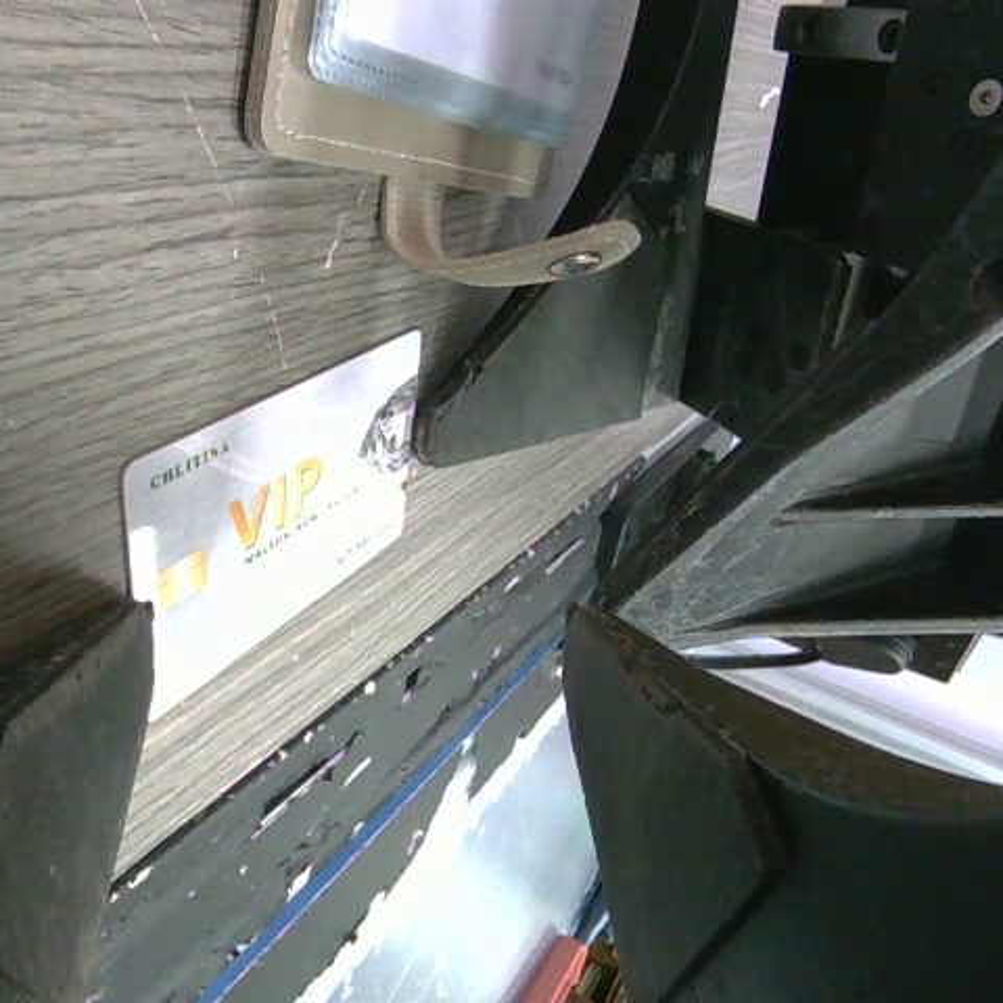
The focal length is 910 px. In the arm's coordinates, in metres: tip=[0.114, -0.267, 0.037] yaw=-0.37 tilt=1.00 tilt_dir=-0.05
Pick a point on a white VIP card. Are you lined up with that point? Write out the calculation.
White VIP card: pixel (266, 502)
Where the gripper would land if it went straight down: (216, 553)
Gap right in the picture ≈ 0.015 m
Gap up in the picture ≈ 0.004 m
Picture right, in the arm's axes = (cos(yaw), sin(yaw)) = (cos(-0.37), sin(-0.37)) = (0.932, -0.362)
Picture up, in the arm's axes = (-sin(yaw), cos(yaw)) = (0.362, 0.932)
Move = gap right × picture right + gap up × picture up = 0.015 × (0.932, -0.362) + 0.004 × (0.362, 0.932) = (0.015, -0.002) m
New position = tip + move = (0.114, -0.267) + (0.015, -0.002) = (0.129, -0.269) m
Length of the move = √(0.015² + (-0.002)²) = 0.015 m
Lined up (within 0.02 m)? 0.015 < 0.02, so yes
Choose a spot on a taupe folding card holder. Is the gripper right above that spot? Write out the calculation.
Taupe folding card holder: pixel (320, 124)
Where the gripper would land if it went straight down: (216, 553)
Gap right in the picture ≈ 0.025 m
Gap up in the picture ≈ 0.070 m
Picture right, in the arm's axes = (cos(yaw), sin(yaw)) = (cos(-0.37), sin(-0.37)) = (0.932, -0.362)
Picture up, in the arm's axes = (-sin(yaw), cos(yaw)) = (0.362, 0.932)
Move = gap right × picture right + gap up × picture up = 0.025 × (0.932, -0.362) + 0.070 × (0.362, 0.932) = (0.049, 0.056) m
New position = tip + move = (0.114, -0.267) + (0.049, 0.056) = (0.163, -0.211) m
Length of the move = √(0.049² + 0.056²) = 0.074 m
Lined up (within 0.02 m)? 0.074 ≥ 0.02, so no
